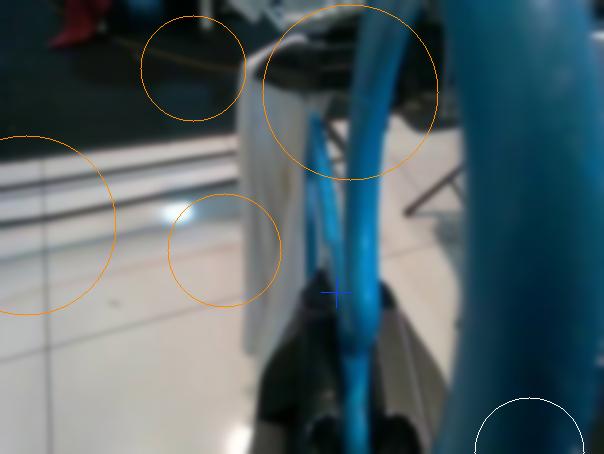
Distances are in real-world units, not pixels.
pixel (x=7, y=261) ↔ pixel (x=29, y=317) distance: 15.5 cm.
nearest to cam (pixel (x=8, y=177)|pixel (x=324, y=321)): Pixel (x=324, y=321).
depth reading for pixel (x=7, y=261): 90.9 cm.
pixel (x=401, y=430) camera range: 6.2 cm.
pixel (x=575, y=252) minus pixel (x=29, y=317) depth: -79.8 cm.
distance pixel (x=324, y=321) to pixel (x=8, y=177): 123.3 cm.
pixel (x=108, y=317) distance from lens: 86.8 cm.
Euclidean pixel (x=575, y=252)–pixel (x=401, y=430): 3.5 cm.
